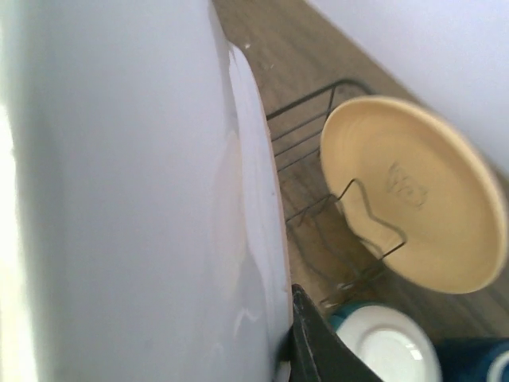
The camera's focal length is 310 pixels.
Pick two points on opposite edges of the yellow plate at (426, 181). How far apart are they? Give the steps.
Physical span ≈ 17.9 cm
Opposite edges: (350, 101), (488, 282)
Span in pixels = √((488 − 350)² + (282 − 101)²) = 228 px
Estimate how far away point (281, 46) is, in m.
0.534
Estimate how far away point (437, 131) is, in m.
0.214
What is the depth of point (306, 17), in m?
0.569
